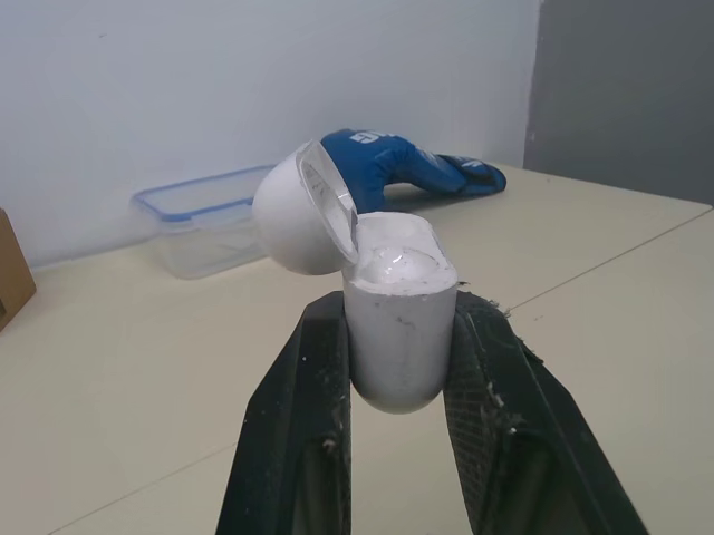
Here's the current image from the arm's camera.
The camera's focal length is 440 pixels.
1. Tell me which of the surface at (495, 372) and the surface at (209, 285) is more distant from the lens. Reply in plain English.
The farther one is the surface at (209, 285).
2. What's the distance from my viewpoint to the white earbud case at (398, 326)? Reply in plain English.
7.3 cm.
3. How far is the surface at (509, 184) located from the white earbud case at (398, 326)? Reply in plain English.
It's about 71.0 cm.
